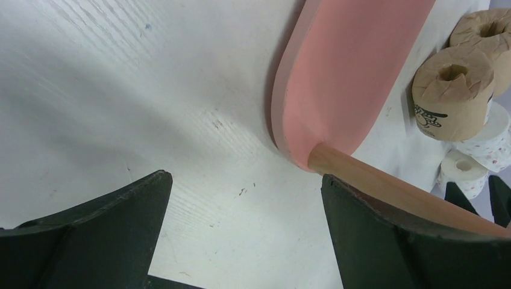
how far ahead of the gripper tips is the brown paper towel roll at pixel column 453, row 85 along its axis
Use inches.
9.0 inches
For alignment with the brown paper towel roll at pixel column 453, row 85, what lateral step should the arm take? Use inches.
11.5 inches to the right
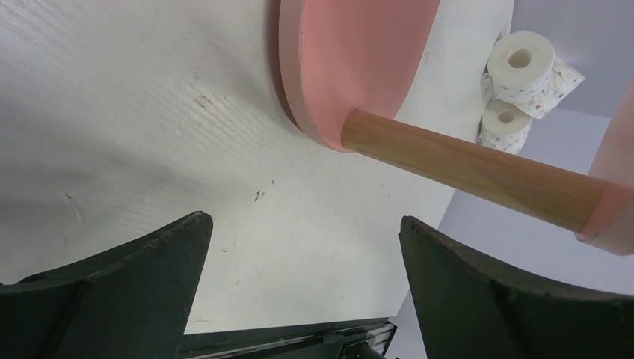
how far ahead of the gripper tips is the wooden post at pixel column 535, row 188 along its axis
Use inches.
1.0 inches
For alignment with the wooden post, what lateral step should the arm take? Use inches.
4.8 inches to the right
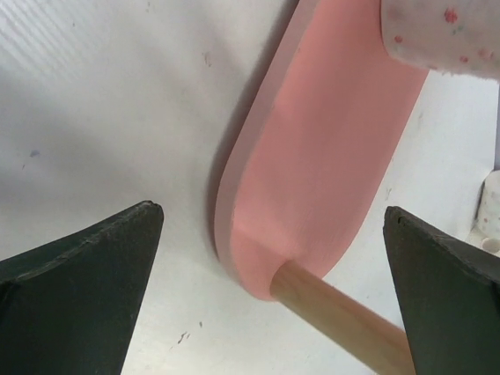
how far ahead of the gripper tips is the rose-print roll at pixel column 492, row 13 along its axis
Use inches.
5.0 inches
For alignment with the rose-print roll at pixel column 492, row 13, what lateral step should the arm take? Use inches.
4.9 inches to the right
